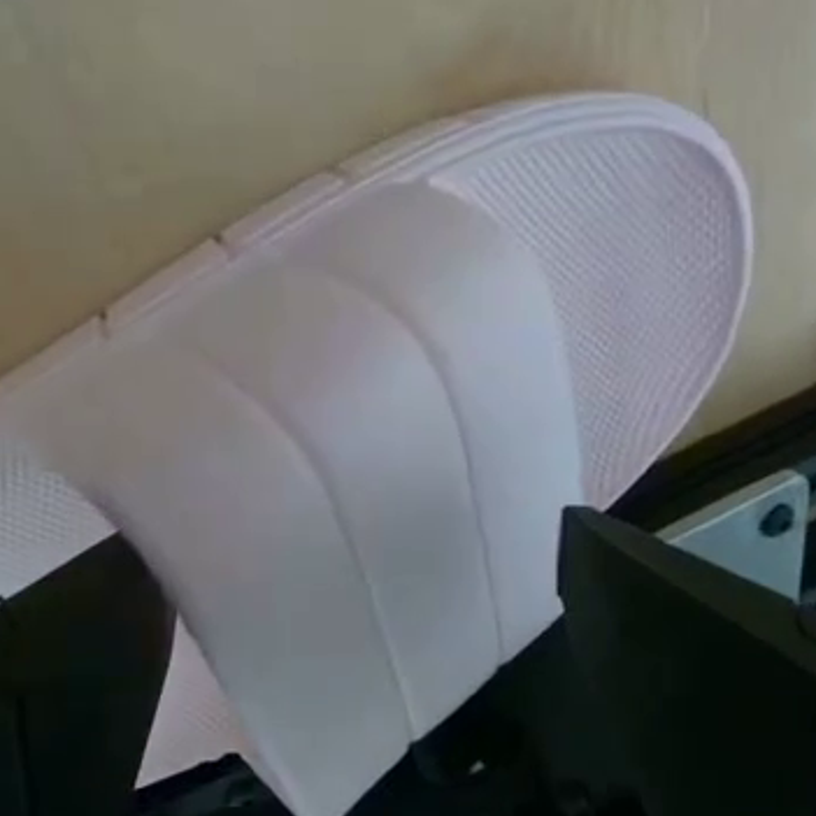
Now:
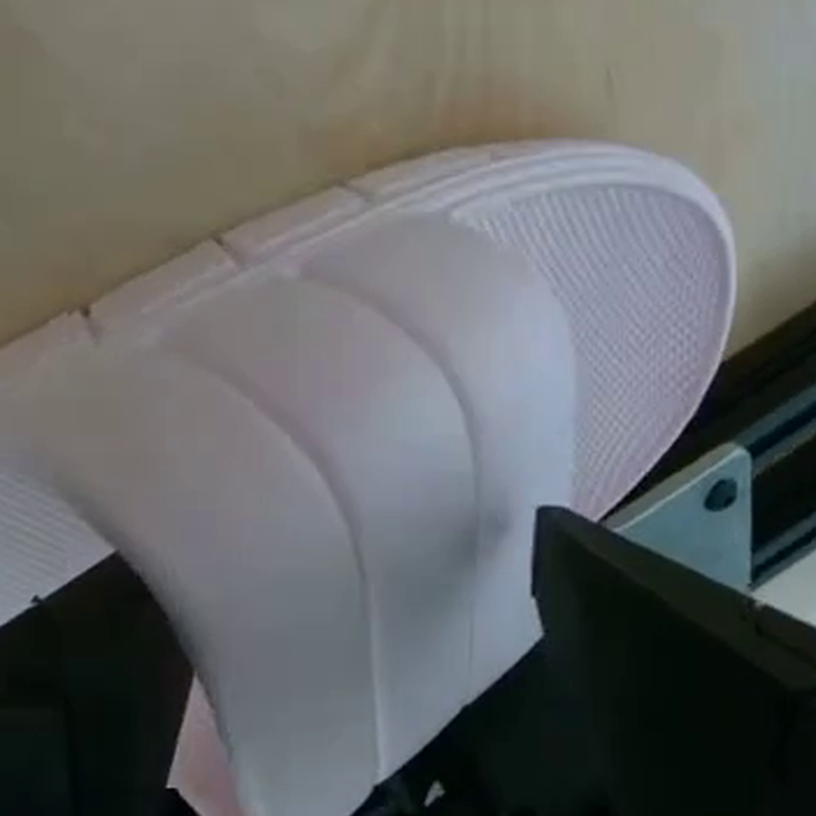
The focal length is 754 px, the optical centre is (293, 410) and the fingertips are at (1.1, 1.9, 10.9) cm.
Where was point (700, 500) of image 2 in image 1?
[755, 523]
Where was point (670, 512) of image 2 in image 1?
[721, 531]
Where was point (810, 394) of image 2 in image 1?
out of view
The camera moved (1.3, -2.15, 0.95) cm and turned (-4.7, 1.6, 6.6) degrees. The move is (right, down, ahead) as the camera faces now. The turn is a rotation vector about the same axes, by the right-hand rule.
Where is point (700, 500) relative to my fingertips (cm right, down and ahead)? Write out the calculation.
Match in image 1: (755, 523)
Lens distortion: small
Corrected for the turn = (755, 523) rotated by (4.7, -1.6, -6.6) degrees = (730, 408)
Disparity in y = 408 - 500 = -92 px
Pixels from centre = 408 - 410 = -2 px
Depth = (focal length * move down - pixels from centre * move ahead) / disparity = (754 * (-2.15) - (-2) * 0.95) / (-92) = (-1621.1 - (-1.9)) / (-92) = -1619.2 / (-92) = 17.6 cm
Right of the camera = (x - centre x) * depth / focal length = (700 - 293) * 17.6 / 754 = 9.5 cm
Down from the camera = (y - centre y) * depth / focal length = (500 - 410) * 17.6 / 754 = 2.1 cm
Offset = (right, down, depth) - fingertips = (9.5, 2.1, 17.6) - (1.1, 1.9, 10.9) = (8.4, 0.2, 6.7) cm
Is that point where the fingertips would close? no
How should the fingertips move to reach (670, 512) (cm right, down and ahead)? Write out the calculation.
Match in image 1: (721, 531)
Lens distortion: small
Corrected for the turn = (721, 531) rotated by (4.7, -1.6, -6.6) degrees = (698, 420)
Disparity in y = 420 - 512 = -92 px
Pixels from centre = 420 - 410 = 10 px
Depth = (focal length * move down - pixels from centre * move ahead) / disparity = (754 * (-2.15) - 10 * 0.95) / (-92) = (-1621.1 - 9.5) / (-92) = -1630.6 / (-92) = 17.7 cm
Right of the camera = (x - centre x) * depth / focal length = (670 - 293) * 17.7 / 754 = 8.8 cm
Down from the camera = (y - centre y) * depth / focal length = (512 - 410) * 17.7 / 754 = 2.4 cm
Offset = (right, down, depth) - fingertips = (8.8, 2.4, 17.7) - (1.1, 1.9, 10.9) = (7.7, 0.5, 6.8) cm
Is that point where the fingertips would close? no
